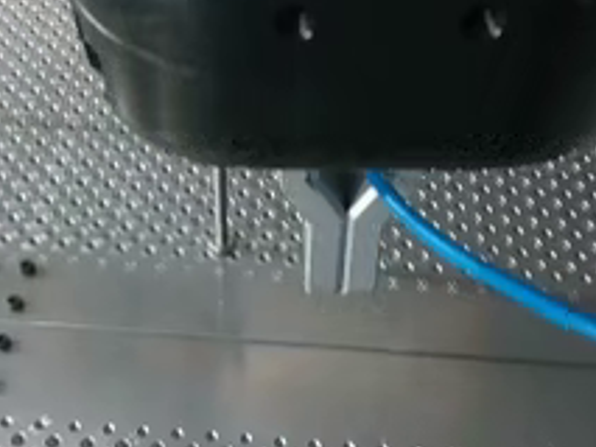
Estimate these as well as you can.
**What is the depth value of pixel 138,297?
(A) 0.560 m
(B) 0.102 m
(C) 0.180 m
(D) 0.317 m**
A

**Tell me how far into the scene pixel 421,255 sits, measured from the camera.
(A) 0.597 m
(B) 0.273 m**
A

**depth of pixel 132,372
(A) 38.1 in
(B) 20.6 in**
B

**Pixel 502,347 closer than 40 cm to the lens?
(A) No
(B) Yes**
A

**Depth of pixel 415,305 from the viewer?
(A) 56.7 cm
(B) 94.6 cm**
A

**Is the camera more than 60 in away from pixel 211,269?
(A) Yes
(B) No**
B

